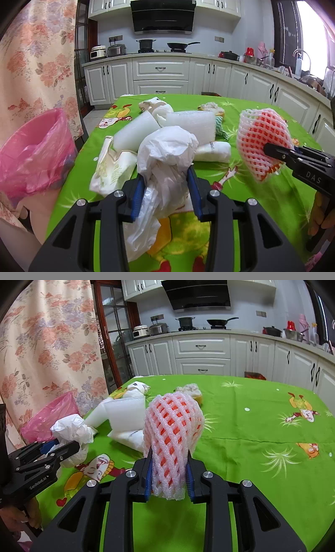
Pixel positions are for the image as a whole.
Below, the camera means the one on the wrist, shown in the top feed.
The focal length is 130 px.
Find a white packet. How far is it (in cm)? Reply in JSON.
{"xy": [213, 152], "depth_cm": 19.2}
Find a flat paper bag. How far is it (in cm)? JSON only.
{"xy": [112, 169], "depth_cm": 16.1}
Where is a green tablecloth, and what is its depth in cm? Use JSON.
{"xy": [230, 113], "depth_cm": 36.6}
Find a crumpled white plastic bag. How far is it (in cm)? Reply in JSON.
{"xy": [167, 152], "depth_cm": 10.1}
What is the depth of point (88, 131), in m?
1.39
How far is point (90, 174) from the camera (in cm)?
18.5
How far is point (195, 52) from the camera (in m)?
1.76
